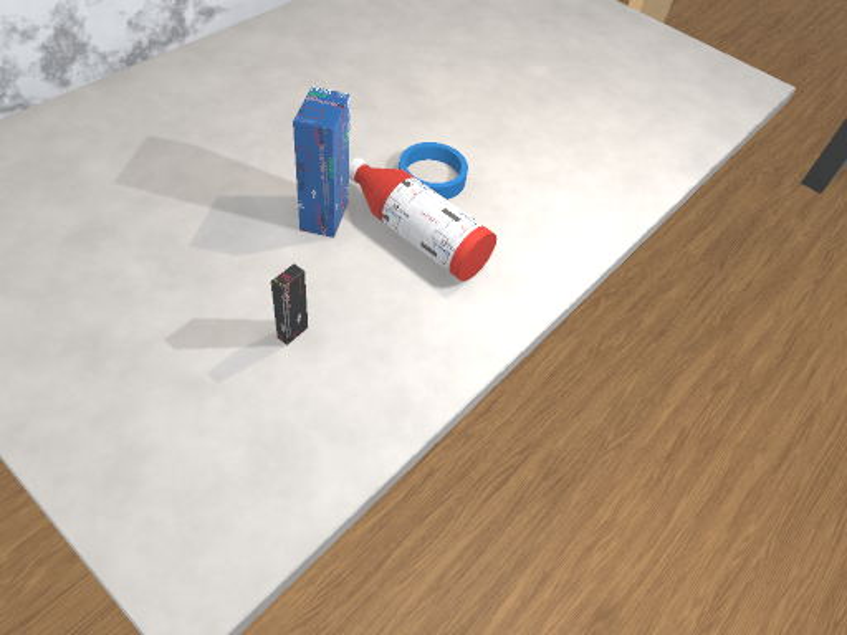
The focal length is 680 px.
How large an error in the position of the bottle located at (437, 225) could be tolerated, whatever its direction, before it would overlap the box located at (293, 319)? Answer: 16.3 centimeters
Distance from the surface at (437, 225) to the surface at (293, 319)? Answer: 20.1 centimeters
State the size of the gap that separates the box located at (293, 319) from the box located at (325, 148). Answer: 13.5 centimeters
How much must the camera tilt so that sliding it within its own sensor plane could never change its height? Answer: 38 degrees
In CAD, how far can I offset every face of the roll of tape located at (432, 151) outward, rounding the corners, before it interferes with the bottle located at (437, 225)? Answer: 1.6 centimeters
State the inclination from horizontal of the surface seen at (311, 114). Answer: 1 degree
